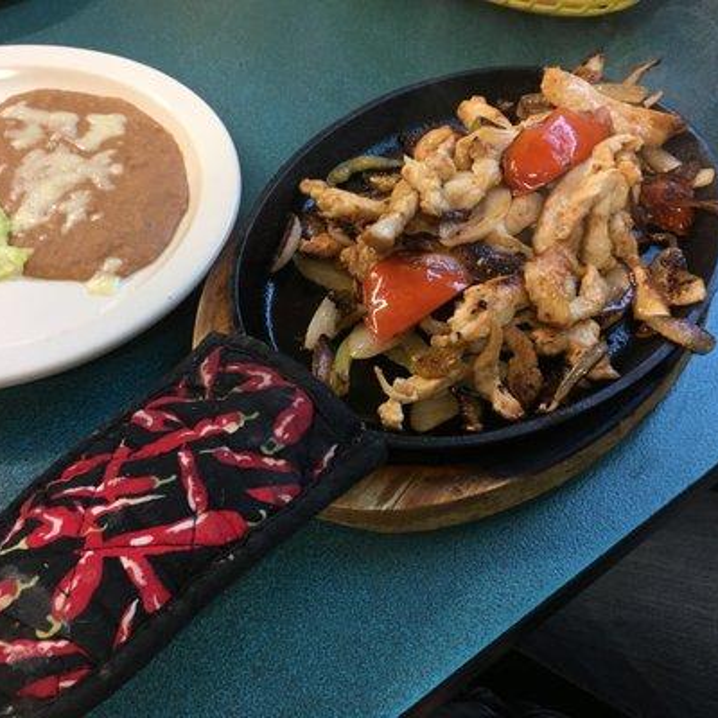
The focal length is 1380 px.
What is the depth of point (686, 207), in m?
0.619
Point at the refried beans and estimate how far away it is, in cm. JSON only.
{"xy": [83, 182], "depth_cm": 72.1}
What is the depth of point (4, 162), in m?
0.744
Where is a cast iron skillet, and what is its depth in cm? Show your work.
Location: (379, 135)
Edge pixels: (243, 228), (713, 286)
Apparent size = sqrt((713 - 243)^2 + (286 - 228)^2) = 474 px
Actual size ≈ 22.0 cm
Distance = focal length * actual size / apparent size = 1380 * 22.0 / 474 = 64.1 cm
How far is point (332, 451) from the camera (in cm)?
52.8
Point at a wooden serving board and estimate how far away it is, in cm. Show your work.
Location: (471, 469)
Edge pixels: (194, 343), (589, 465)
Apparent size = sqrt((589 - 194)^2 + (465 - 343)^2) = 413 px
Actual size ≈ 17.0 cm
Distance = focal length * actual size / apparent size = 1380 * 17.0 / 413 = 56.8 cm
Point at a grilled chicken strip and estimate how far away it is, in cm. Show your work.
Location: (618, 110)
Edge pixels: (542, 79), (677, 133)
Apparent size = sqrt((677 - 542)^2 + (133 - 79)^2) = 145 px
Actual size ≈ 6.7 cm
Distance = focal length * actual size / apparent size = 1380 * 6.7 / 145 = 63.8 cm
